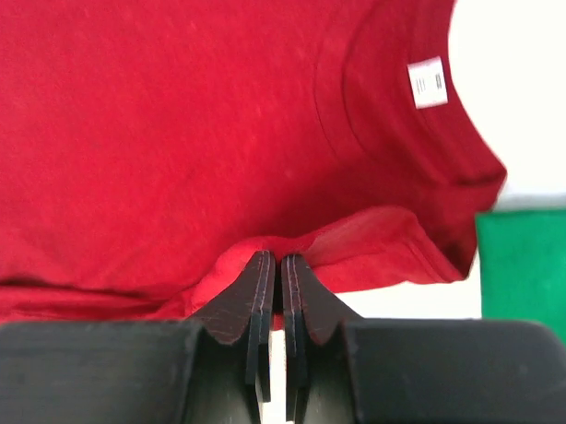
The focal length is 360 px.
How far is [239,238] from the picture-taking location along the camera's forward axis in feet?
1.018

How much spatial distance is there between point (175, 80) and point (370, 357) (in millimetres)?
268

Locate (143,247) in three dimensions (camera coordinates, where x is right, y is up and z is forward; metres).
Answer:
(-0.126, -0.033, 0.326)

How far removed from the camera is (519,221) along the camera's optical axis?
247mm

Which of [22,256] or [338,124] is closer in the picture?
[338,124]

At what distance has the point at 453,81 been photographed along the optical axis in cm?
24.4

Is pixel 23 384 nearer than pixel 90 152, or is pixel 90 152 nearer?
pixel 23 384

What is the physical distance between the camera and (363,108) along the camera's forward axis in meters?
0.252

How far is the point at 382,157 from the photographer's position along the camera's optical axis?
0.264 m

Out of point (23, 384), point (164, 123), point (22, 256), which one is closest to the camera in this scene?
point (23, 384)

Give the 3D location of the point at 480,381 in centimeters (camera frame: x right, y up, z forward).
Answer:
(1.6, -1.4, 2.9)

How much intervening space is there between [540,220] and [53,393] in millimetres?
288

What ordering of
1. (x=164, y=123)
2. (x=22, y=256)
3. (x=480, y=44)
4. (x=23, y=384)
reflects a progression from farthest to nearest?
(x=22, y=256)
(x=164, y=123)
(x=480, y=44)
(x=23, y=384)

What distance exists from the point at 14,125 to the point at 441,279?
0.365m

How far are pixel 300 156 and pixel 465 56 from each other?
0.130m

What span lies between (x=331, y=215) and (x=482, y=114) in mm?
130

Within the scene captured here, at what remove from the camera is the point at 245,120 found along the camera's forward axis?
267 mm

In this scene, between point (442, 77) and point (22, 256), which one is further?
point (22, 256)

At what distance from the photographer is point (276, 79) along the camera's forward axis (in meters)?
0.252

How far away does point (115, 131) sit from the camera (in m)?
0.282

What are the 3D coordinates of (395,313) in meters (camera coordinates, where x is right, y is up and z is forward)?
(0.101, -0.092, 0.324)

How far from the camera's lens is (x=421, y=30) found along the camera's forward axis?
0.230 metres

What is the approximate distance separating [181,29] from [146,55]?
0.033 metres
